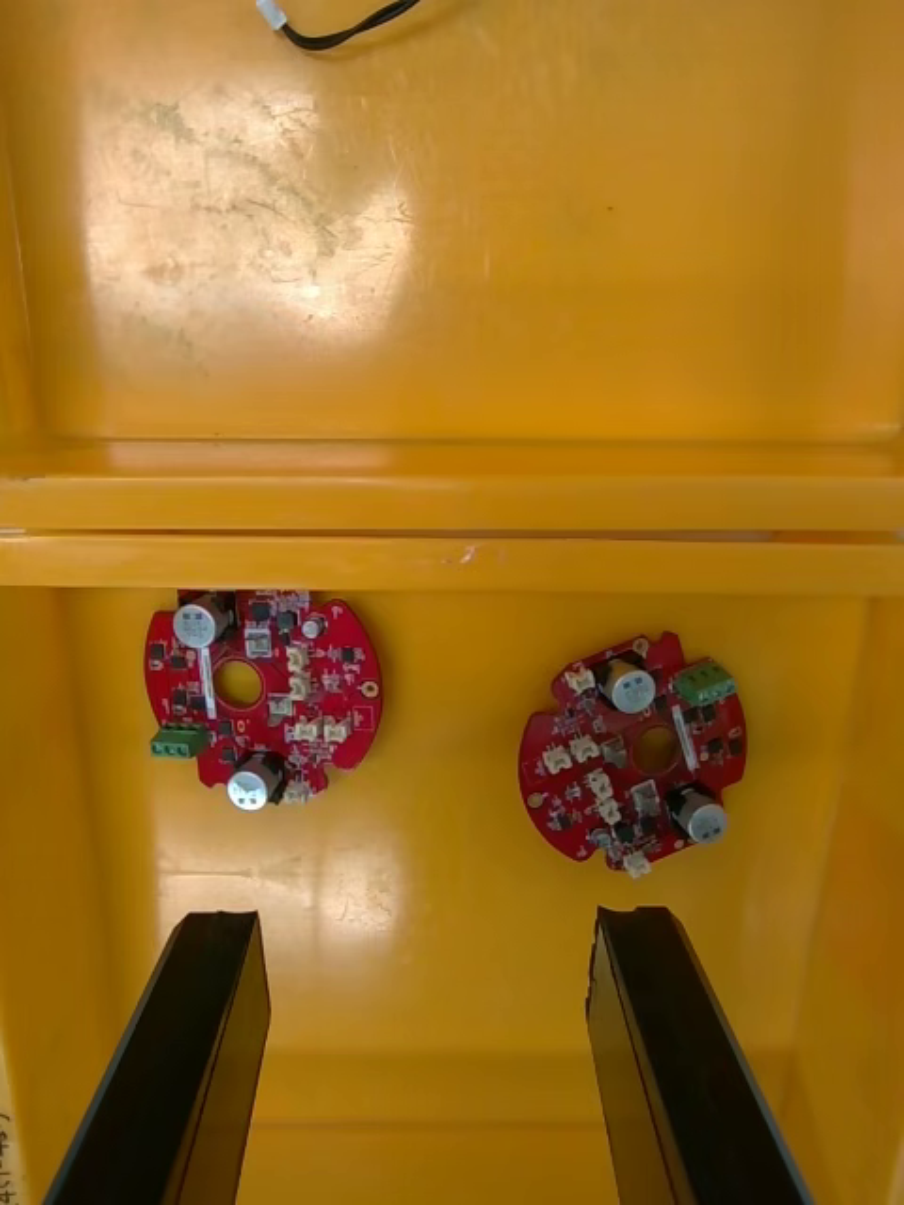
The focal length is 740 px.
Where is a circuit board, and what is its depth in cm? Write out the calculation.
Pixel: (584, 776)
Edges: (561, 849), (696, 661)
Size in pixels = √((696 − 561)² + (849 − 661)²) = 231 px
Real size ≈ 8.8 cm
Depth = focal length × real size / size in pixels = 740 × 8.8 / 231 = 28.2 cm
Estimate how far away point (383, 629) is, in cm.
27.5
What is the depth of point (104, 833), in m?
0.30
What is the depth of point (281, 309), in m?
0.25
